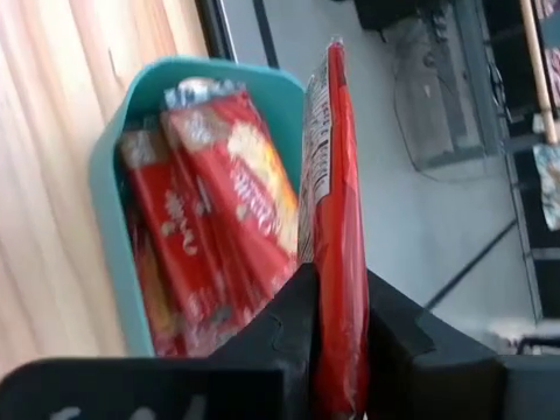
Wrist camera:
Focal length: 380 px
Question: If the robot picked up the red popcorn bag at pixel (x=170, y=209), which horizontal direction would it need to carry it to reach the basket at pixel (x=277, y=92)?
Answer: right

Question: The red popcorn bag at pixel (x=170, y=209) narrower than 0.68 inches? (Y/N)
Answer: N

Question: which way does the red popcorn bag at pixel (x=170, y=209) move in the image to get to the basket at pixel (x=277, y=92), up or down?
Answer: up

